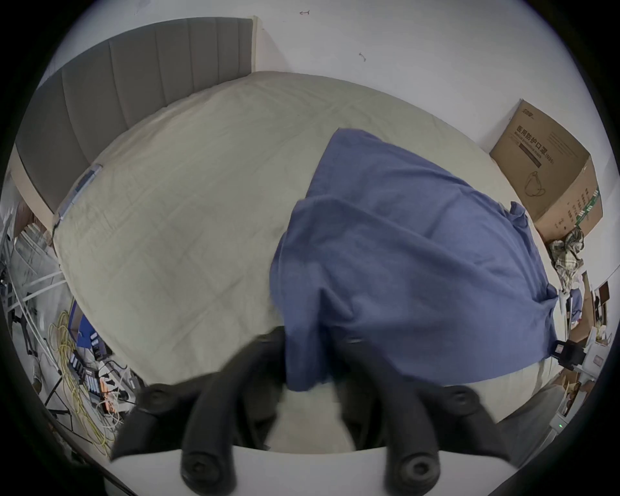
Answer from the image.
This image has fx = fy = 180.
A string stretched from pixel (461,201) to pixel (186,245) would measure 0.390 m.
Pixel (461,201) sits 0.237 m from the camera.
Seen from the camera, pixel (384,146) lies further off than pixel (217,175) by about 0.088 m.
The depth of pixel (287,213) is 0.176 m.
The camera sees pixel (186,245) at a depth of 0.144 m.
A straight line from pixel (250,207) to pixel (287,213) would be 0.038 m long.
